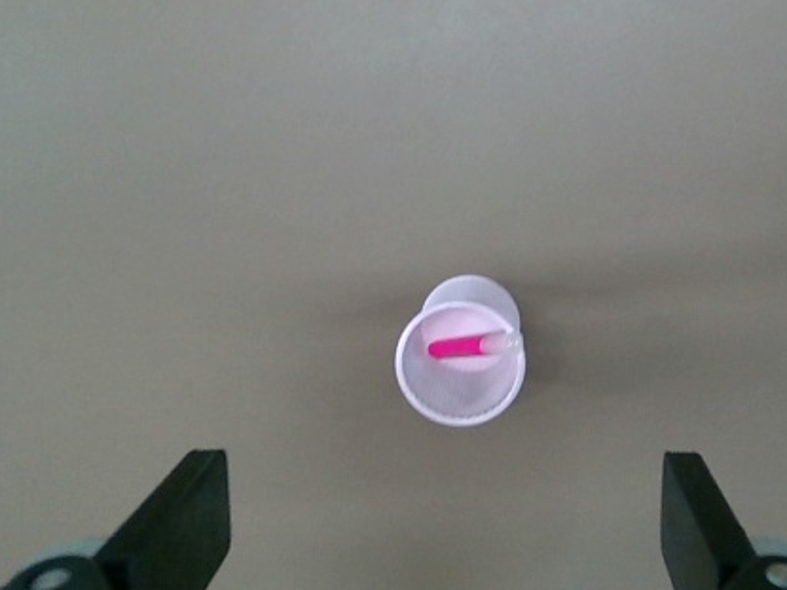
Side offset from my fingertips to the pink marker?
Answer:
Right 8 mm
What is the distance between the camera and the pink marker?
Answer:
About 514 mm
